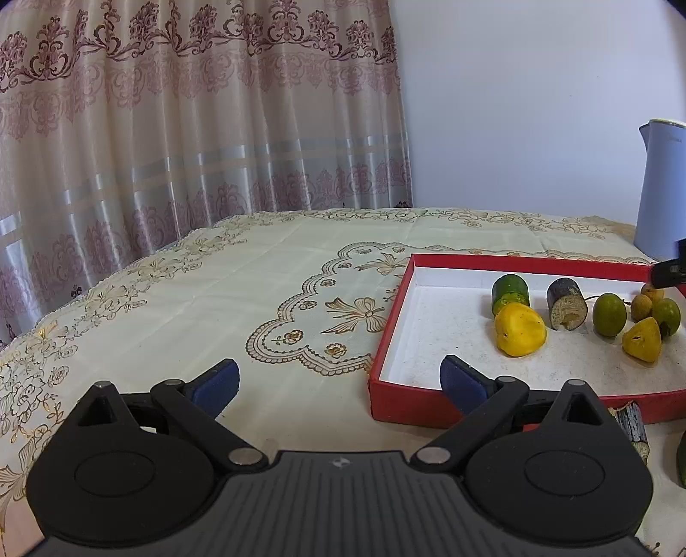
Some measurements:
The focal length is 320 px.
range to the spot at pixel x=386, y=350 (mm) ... 203
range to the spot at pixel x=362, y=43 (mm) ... 1002
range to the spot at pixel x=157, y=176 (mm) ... 695
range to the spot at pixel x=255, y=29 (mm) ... 785
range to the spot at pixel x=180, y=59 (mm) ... 681
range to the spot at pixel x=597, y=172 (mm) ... 807
